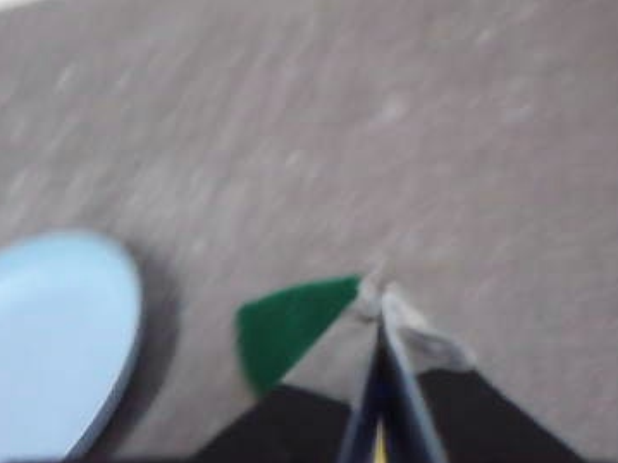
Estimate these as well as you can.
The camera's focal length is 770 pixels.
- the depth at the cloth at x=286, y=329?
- Estimated at 14.9 inches.
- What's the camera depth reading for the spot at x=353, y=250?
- Approximately 17.6 inches.
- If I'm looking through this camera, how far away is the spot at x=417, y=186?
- Estimated at 18.0 inches.
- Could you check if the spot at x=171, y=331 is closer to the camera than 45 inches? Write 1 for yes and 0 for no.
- 1
